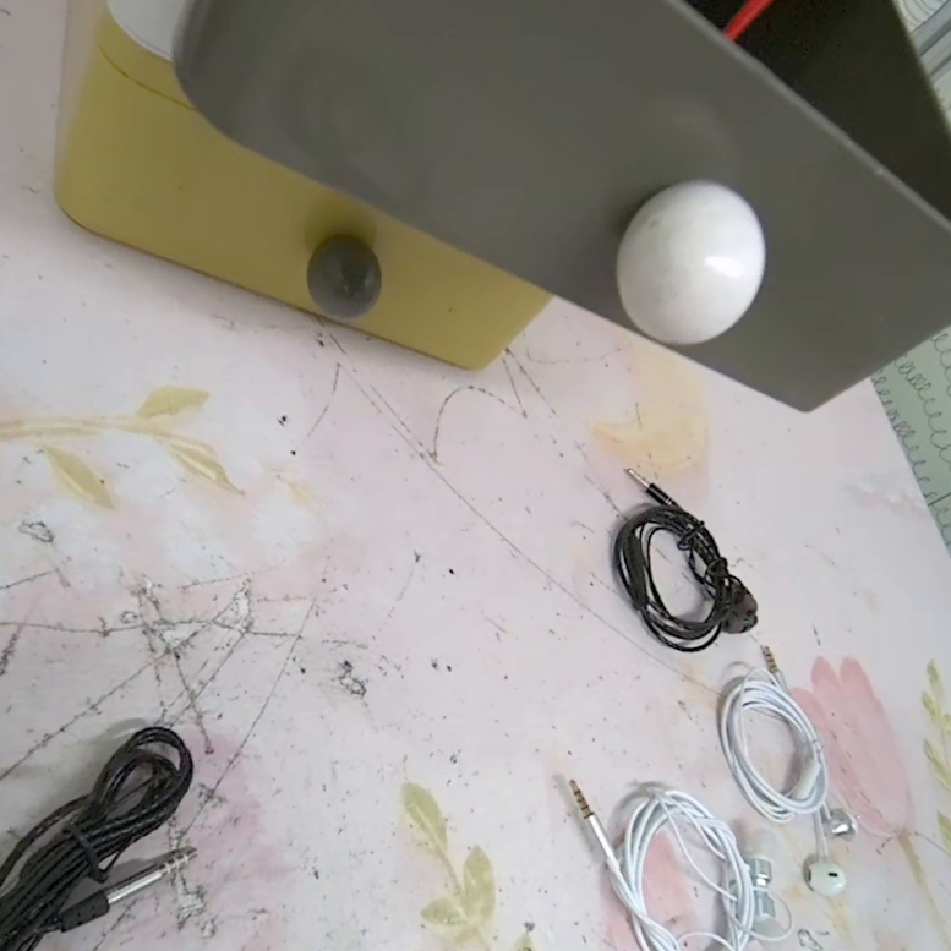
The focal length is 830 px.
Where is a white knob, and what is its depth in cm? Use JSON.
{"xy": [694, 235], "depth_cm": 15.9}
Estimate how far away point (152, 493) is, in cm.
27.9
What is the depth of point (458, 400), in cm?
38.8
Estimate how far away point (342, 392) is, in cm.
34.7
